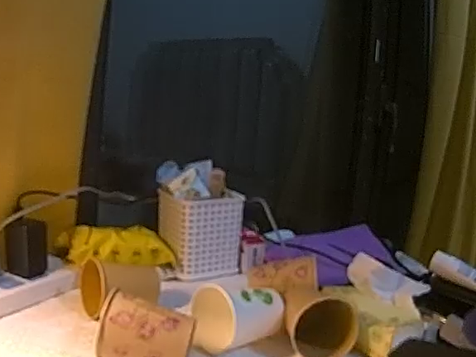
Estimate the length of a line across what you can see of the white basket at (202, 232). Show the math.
True size ~ 11.3 cm
Edge pixels: (160, 235), (240, 236)
Apparent size = sqrt((240 - 160)**2 + (236 - 235)**2) = 80 px
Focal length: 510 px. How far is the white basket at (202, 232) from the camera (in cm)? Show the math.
Distance = focal length * true size / apparent size = 510 * 11.3 / 80 = 72.0 cm
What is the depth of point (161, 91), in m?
0.88
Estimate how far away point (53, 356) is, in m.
0.48
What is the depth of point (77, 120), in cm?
62.1
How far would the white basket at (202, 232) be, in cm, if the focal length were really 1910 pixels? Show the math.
Distance = focal length * true size / apparent size = 1910 * 11.3 / 80 = 269.8 cm
